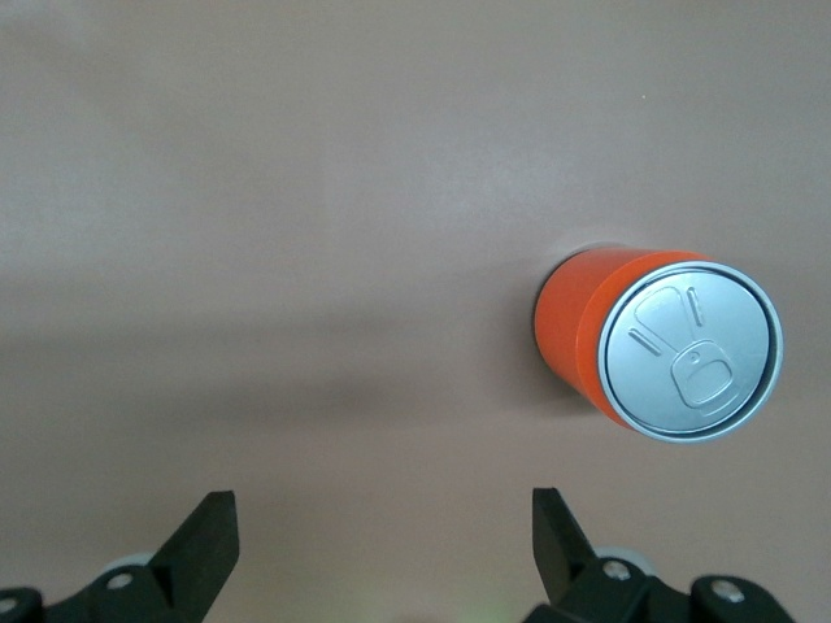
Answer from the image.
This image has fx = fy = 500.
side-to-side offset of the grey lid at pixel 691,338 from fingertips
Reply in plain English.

The arm's lateral step to align the jaws with the grey lid at pixel 691,338 is 25.3 cm to the right.

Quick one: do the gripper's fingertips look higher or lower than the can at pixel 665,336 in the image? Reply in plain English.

In the image, the gripper's fingertips appear lower than the can at pixel 665,336.

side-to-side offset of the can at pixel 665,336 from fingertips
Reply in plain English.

The arm's lateral step to align the jaws with the can at pixel 665,336 is 23.0 cm to the right.

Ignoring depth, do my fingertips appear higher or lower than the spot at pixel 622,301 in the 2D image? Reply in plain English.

The fingertips are lower in the 2D image.

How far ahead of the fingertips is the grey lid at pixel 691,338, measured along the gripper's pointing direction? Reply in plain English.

In the pointing direction, the distance still to close between the jaws and the grey lid at pixel 691,338 is 27.5 cm.

